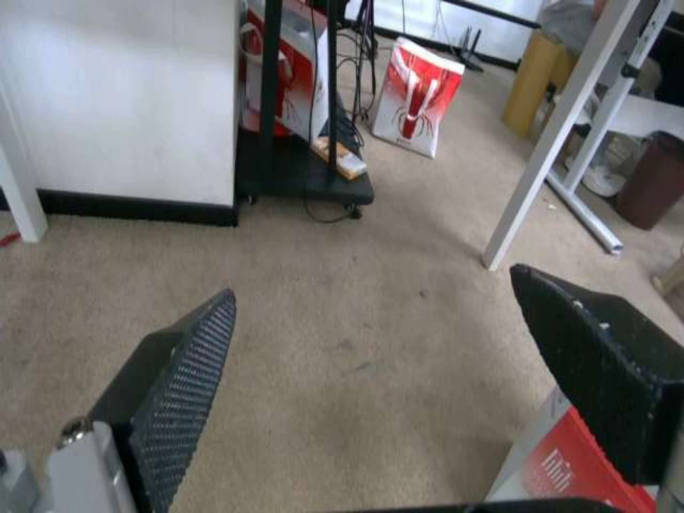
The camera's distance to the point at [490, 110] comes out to 216.1cm.
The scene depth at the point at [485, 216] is 131.2cm.
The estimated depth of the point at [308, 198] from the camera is 102.4cm.
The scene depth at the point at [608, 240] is 136.2cm.
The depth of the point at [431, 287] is 98.5cm.
